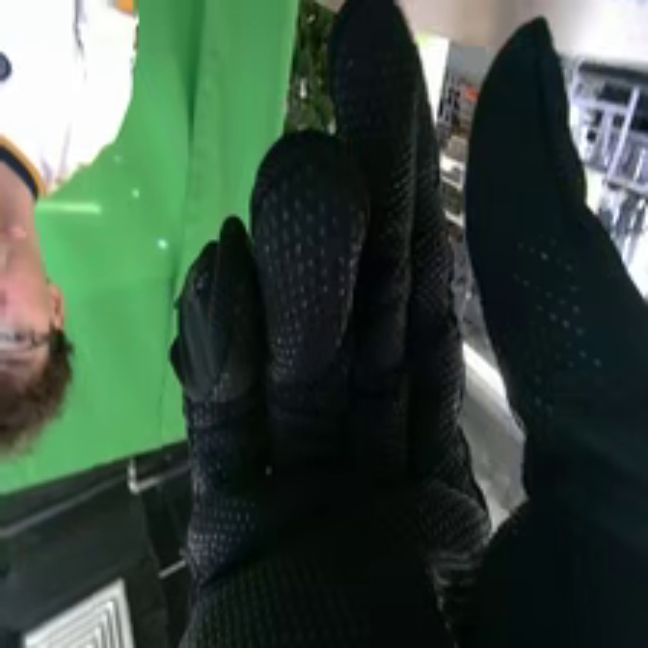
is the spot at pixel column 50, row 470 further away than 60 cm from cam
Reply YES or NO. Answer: YES
